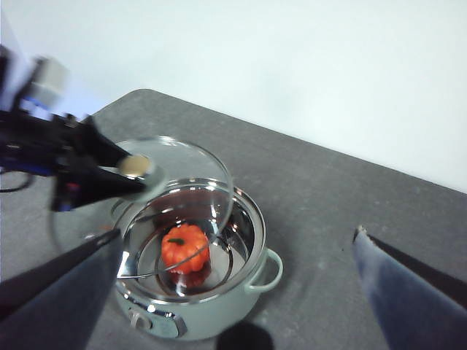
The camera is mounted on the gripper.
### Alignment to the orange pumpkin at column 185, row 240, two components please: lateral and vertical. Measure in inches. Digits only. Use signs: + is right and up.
-3.3, -8.5

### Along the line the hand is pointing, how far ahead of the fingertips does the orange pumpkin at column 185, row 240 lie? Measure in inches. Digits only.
13.2

